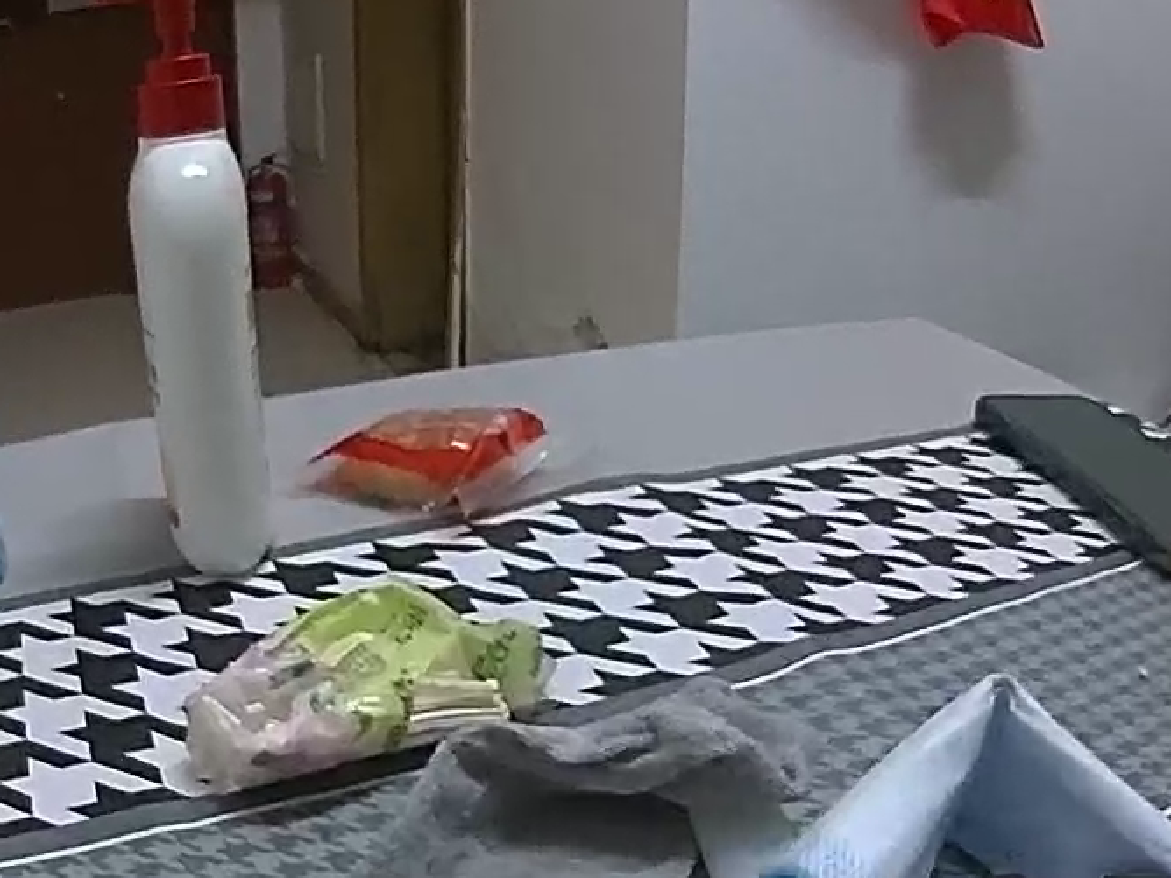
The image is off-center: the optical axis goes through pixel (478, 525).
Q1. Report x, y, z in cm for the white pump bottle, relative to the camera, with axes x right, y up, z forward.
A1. (-9.2, 7.3, 32.3)

